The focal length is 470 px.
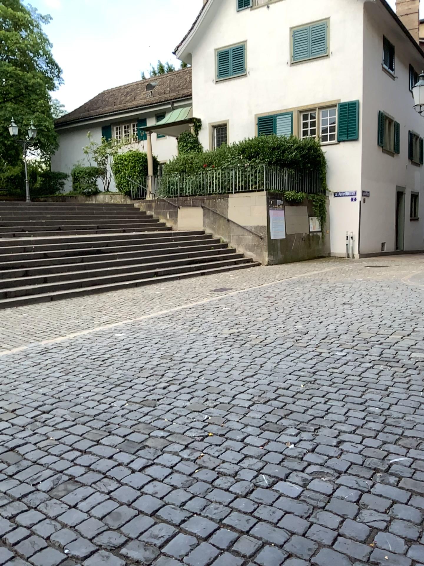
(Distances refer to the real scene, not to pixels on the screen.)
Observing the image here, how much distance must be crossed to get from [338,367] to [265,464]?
6.17ft

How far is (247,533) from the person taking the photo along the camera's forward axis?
215cm

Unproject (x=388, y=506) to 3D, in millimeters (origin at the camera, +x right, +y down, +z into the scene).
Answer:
(865, 1105, 2307)

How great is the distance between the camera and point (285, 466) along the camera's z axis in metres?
2.70

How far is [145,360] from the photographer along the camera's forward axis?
4953 mm

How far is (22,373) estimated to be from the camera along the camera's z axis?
15.5 ft

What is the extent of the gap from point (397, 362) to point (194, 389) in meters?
1.94

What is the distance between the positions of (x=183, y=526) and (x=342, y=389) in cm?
203

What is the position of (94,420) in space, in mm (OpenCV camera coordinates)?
(-879, 1033, 3496)

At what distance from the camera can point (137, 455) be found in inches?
115

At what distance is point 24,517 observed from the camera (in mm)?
2369

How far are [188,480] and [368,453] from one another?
1.09 m

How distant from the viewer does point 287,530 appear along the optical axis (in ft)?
7.09

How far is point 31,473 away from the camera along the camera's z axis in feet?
9.20

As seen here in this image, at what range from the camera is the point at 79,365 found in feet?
16.2

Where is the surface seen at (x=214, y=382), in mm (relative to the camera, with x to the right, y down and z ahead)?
(12, 894, 4152)
